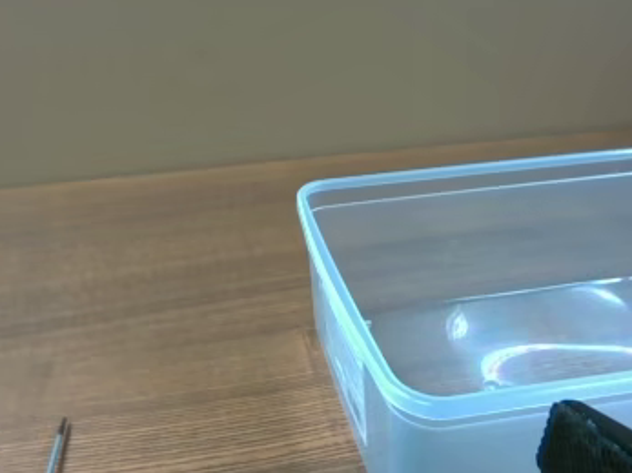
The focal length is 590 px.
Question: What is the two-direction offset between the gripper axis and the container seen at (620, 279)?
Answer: Right 0.241 meters; down 0.141 meters

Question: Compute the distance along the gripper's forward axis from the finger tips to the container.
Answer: 0.272 meters

